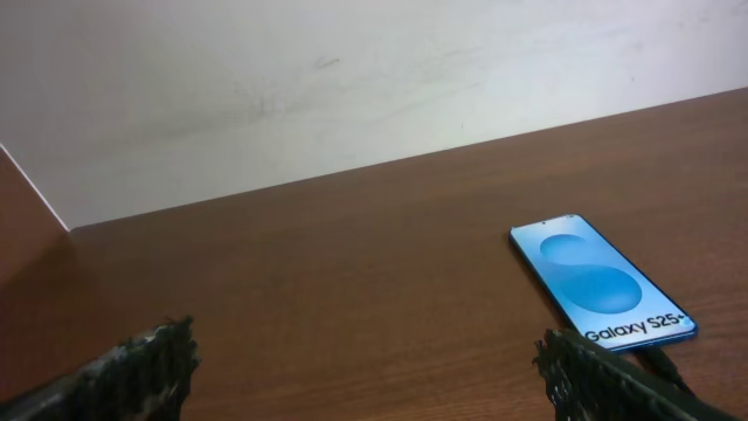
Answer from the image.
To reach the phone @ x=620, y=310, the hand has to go right.
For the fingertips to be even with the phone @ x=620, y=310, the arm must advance 0.147 meters.
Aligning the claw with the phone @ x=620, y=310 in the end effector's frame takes 0.182 meters right and 0.116 meters down.
